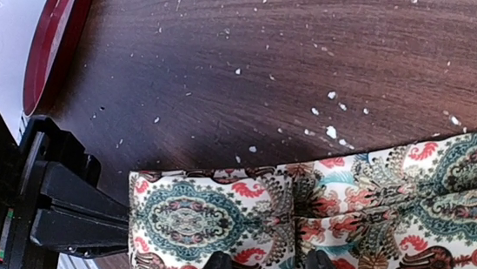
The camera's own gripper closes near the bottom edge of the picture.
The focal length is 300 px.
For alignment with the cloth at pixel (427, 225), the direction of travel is right.
